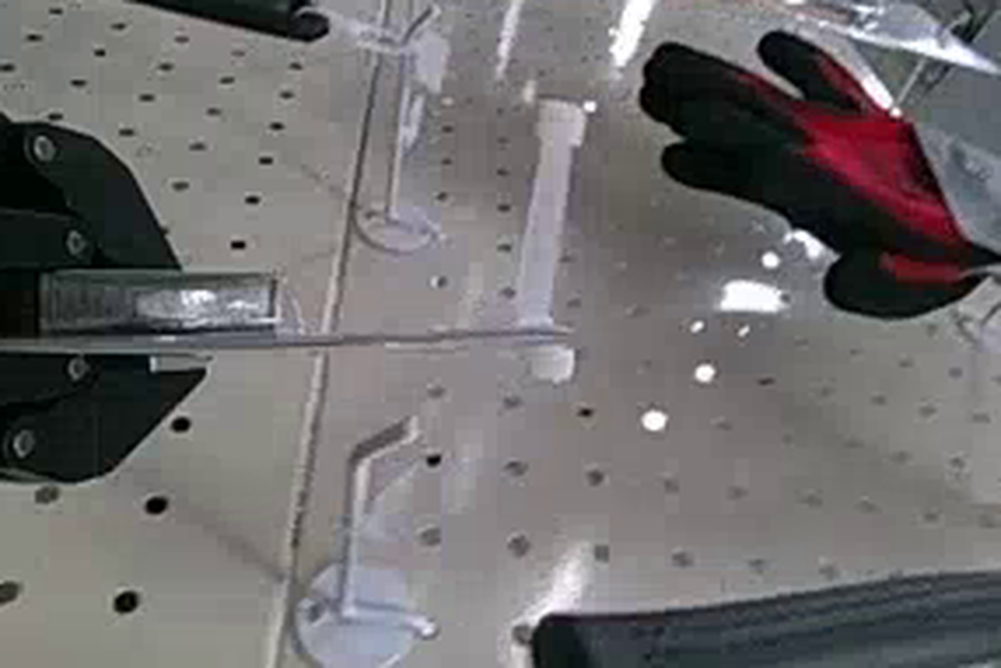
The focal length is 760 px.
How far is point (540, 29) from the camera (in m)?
0.517
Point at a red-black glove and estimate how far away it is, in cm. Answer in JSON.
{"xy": [820, 162], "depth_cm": 28.5}
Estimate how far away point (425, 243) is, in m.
0.329
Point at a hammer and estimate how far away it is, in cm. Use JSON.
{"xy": [890, 617], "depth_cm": 15.2}
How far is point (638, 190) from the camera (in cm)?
41.1
